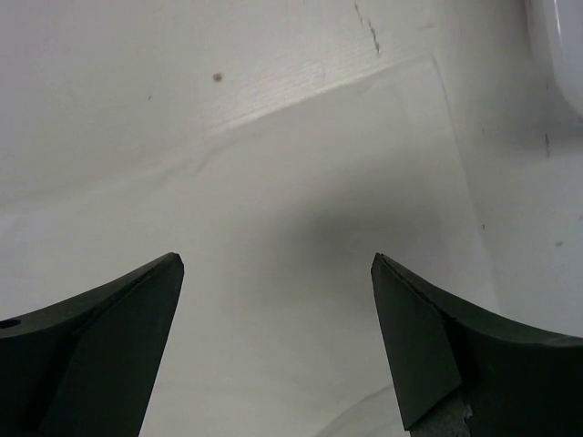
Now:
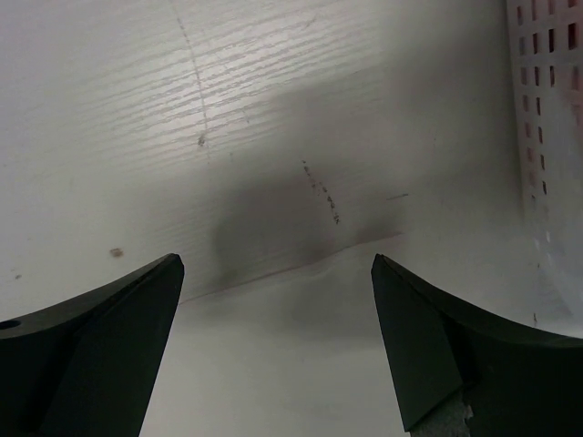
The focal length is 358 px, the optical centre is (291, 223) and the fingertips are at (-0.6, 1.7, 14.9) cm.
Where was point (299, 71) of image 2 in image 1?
out of view
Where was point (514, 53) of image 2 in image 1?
out of view
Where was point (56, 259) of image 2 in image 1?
[176, 84]
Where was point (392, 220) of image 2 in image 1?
[421, 50]
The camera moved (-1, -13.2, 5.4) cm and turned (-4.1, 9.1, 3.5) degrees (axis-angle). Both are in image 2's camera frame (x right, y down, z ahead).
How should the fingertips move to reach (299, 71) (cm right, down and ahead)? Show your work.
In image 1: out of view, so can't triangulate
Estimated depth ≈ 15.4 cm
Right of the camera = (x − centre x) × depth / focal length = (299 − 291) × 15.4 / 358 = 0.3 cm
Down from the camera = (y − centre y) × depth / focal length = (71 − 223) × 15.4 / 358 = -6.5 cm
Offset = (right, down, depth) − fingertips = (0.3, -6.5, 15.4) − (-0.6, 1.7, 14.9) = (0.9, -8.2, 0.5) cm
Between the fingers? no
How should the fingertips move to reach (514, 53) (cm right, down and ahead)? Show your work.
In image 1: out of view, so can't triangulate
Estimated depth ≈ 14.6 cm
Right of the camera ≈ 9.2 cm
Down from the camera ≈ -7.1 cm
Offset = (right, down, depth) − fingertips = (9.2, -7.1, 14.6) − (-0.6, 1.7, 14.9) = (9.8, -8.8, -0.3) cm
Between the fingers? no
